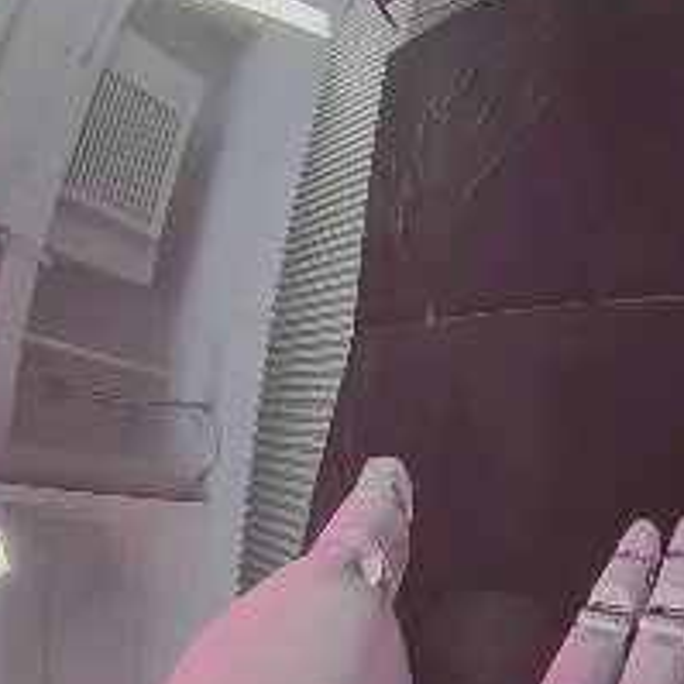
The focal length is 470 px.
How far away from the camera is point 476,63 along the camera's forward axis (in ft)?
3.617

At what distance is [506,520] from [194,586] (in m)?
1.277

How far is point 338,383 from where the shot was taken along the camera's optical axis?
1.235 meters

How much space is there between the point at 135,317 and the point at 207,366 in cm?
39.5

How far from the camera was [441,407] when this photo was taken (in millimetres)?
952

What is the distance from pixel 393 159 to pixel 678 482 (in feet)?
3.168

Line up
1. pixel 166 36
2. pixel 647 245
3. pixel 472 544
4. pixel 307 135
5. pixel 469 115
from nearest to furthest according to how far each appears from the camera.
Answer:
pixel 647 245, pixel 472 544, pixel 469 115, pixel 307 135, pixel 166 36

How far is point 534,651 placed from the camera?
0.679 meters

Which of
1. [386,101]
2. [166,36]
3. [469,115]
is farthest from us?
[166,36]

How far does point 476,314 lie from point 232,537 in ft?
3.309

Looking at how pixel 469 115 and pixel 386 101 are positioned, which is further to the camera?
pixel 386 101

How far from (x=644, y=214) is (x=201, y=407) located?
1527 mm

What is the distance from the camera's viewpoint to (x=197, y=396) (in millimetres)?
1805

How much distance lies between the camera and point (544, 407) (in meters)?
0.772

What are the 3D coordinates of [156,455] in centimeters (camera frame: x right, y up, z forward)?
(-77.3, -33.4, 189.8)

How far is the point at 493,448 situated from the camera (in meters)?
0.835

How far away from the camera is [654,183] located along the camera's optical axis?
0.691 metres

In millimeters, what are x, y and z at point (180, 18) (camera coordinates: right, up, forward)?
(-798, 1166, 2042)

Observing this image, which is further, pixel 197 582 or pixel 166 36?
pixel 166 36

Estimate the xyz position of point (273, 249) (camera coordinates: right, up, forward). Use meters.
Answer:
(-0.239, 0.253, 1.650)

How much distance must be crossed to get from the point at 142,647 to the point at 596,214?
1890mm

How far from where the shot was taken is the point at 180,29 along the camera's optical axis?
2.040 meters

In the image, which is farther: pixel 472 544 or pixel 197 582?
pixel 197 582
